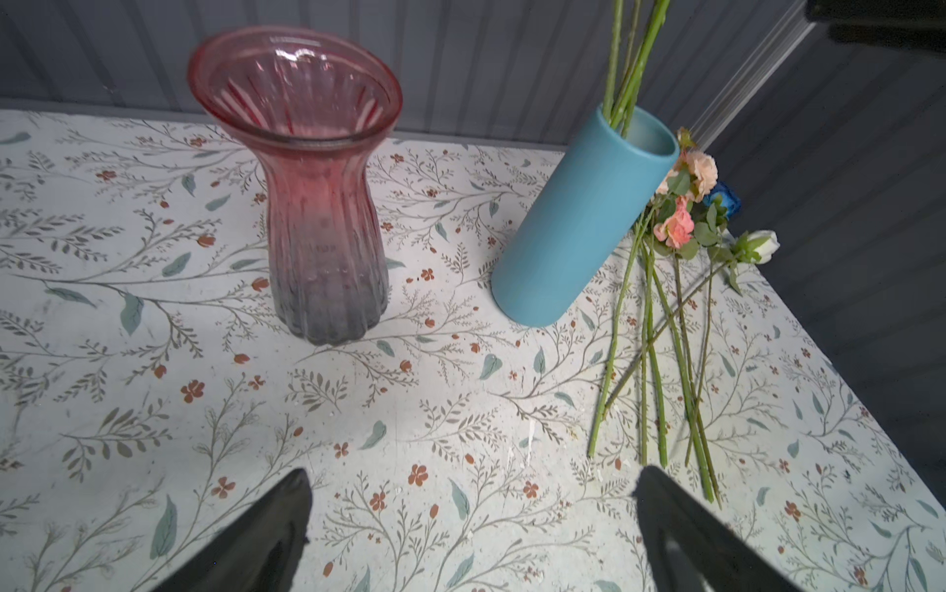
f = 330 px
Based on this photo, does the pink vase seen at (293, 89) appear left of the end effector?
=> yes
Moving the blue vase seen at (602, 183) toward the pink vase seen at (293, 89): is that a move to the left or to the right in this view?
=> left
Should the pink vase seen at (293, 89) go down or up in the frame in order to reach the blue vase seen at (602, 183)?
=> down
